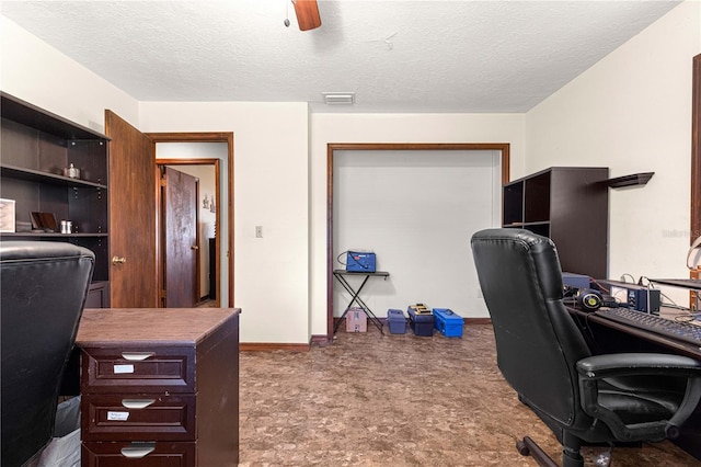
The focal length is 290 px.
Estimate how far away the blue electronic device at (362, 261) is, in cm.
366.8
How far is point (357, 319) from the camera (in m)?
3.623
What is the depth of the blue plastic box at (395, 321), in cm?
355.7
